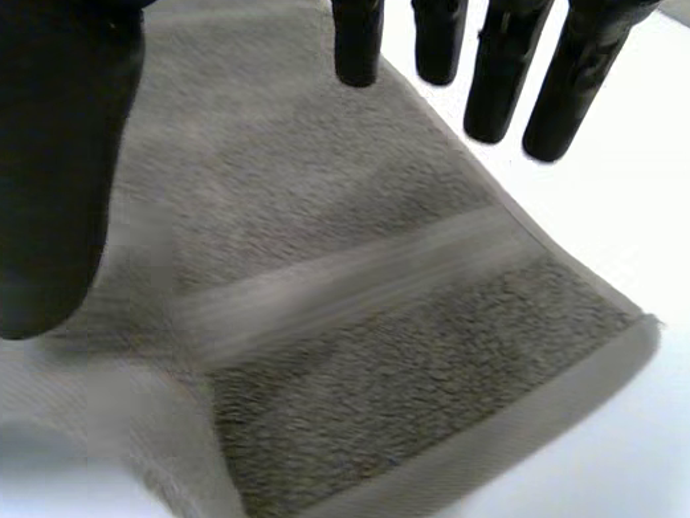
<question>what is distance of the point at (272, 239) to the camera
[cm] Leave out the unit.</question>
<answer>20</answer>
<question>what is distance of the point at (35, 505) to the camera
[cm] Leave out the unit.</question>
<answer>15</answer>
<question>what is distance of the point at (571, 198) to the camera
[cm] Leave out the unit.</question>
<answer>28</answer>
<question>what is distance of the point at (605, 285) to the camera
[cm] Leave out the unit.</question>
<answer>24</answer>
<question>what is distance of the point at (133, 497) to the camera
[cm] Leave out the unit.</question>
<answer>15</answer>
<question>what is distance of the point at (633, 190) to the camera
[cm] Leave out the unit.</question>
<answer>30</answer>
